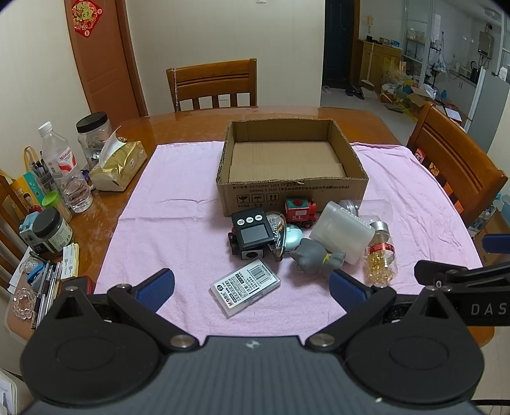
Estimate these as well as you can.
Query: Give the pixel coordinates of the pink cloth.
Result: (178, 198)
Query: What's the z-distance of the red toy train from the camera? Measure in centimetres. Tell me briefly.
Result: The red toy train lies at roughly 36.8 centimeters from the camera.
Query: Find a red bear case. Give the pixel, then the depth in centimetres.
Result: I don't see the red bear case anywhere in the frame.
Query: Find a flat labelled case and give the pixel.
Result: (245, 287)
